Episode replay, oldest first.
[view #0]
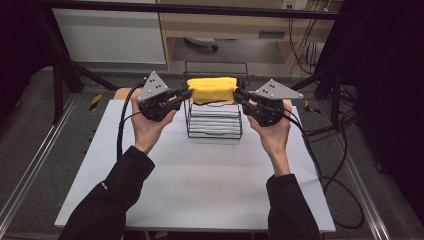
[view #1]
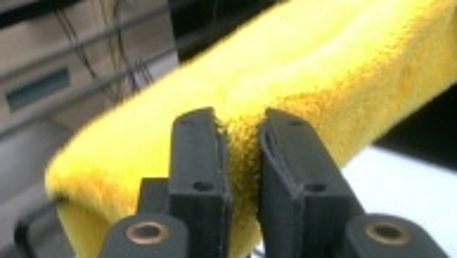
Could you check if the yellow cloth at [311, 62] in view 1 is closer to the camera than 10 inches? yes
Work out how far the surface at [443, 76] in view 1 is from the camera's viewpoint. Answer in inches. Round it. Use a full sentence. From the lens, the surface at [443, 76] in view 1 is about 7 inches away.
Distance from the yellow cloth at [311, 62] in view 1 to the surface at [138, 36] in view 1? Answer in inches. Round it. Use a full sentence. The distance separating the surface at [138, 36] in view 1 and the yellow cloth at [311, 62] in view 1 is roughly 62 inches.
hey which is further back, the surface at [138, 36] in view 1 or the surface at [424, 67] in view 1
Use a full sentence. Measured from the camera, the farther of the surface at [138, 36] in view 1 and the surface at [424, 67] in view 1 is the surface at [138, 36] in view 1.
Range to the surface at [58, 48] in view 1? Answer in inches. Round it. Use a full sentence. Seen from the camera, the surface at [58, 48] in view 1 lies at a depth of 58 inches.
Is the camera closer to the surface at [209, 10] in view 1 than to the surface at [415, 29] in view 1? no
